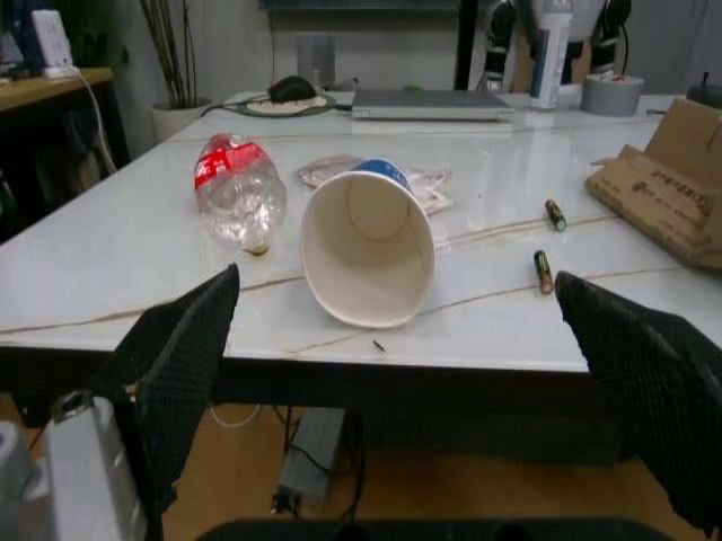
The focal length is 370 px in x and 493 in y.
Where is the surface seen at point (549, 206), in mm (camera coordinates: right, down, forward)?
(205, -51, 387)

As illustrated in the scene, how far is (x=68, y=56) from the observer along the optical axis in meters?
1.336

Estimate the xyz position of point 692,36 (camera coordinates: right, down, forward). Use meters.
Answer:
(1.400, -0.732, 1.520)

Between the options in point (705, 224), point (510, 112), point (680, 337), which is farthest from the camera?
point (510, 112)

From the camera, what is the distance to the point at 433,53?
2430mm

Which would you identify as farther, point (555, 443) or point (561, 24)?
point (555, 443)

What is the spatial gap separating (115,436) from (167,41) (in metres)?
2.641

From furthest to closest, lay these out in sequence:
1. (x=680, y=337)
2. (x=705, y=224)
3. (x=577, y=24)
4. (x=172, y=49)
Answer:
(x=172, y=49) > (x=577, y=24) > (x=705, y=224) > (x=680, y=337)

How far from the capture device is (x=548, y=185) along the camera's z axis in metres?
0.456

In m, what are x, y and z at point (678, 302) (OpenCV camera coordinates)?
(0.250, 0.019, 0.281)

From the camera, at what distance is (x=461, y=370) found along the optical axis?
0.780 feet

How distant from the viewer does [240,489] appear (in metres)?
1.056

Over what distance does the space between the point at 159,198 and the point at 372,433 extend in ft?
2.838

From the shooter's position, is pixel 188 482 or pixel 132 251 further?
pixel 188 482

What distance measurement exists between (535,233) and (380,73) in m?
2.338

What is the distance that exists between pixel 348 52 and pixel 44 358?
2470 mm

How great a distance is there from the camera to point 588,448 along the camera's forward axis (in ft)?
3.555

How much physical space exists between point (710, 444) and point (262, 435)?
1.235 meters

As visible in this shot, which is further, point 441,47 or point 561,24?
point 441,47

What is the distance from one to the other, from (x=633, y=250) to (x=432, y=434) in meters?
0.864

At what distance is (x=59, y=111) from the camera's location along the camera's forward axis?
1265 mm

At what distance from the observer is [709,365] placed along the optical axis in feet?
0.260

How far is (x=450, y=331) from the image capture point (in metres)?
0.258
